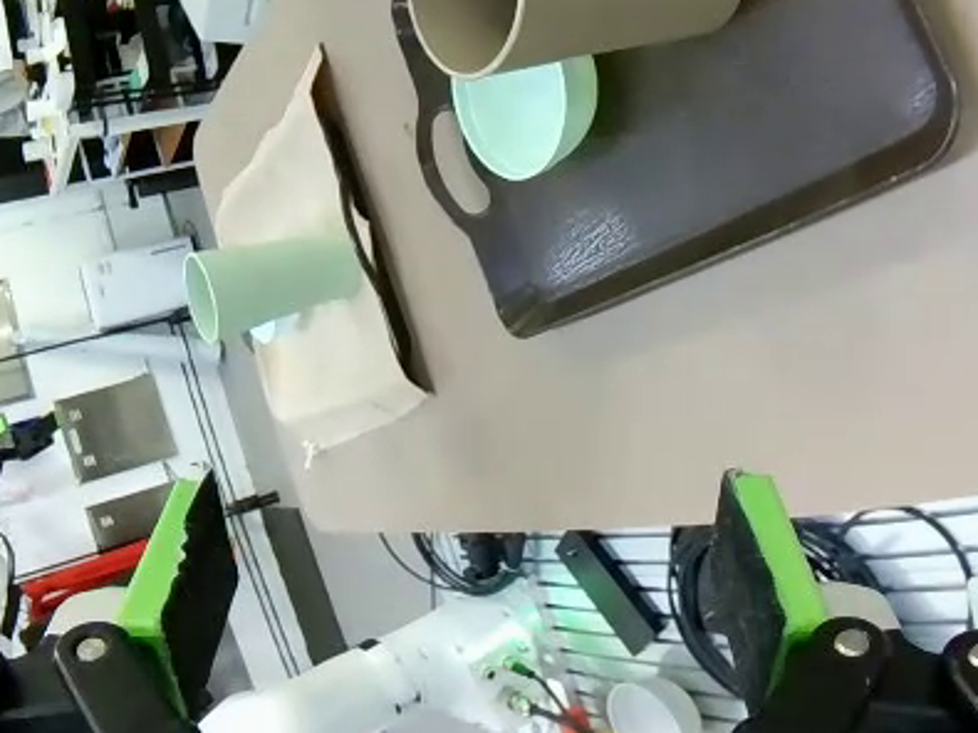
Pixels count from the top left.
Based on the photo, the length of the light green cup at [241, 288] is estimated at 16.3 cm.
For the light green cup at [241, 288], the width is 7.1 cm.
Measured from the camera, the dark tray at [731, 134] is 47.1 cm away.
